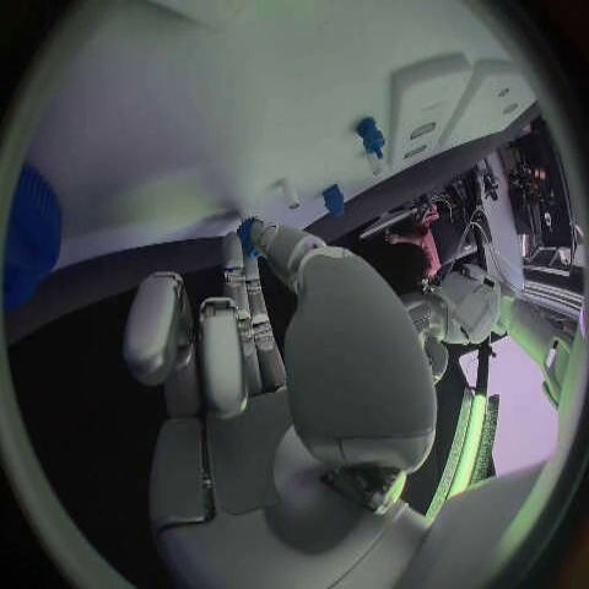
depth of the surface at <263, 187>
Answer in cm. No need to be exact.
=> The camera is separated from the surface at <263, 187> by 12 cm.
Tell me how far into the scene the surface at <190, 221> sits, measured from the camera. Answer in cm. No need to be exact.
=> From the viewpoint of this photo, the surface at <190, 221> is 11 cm away.
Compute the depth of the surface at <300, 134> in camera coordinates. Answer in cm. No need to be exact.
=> The surface at <300, 134> is at a depth of 8 cm.
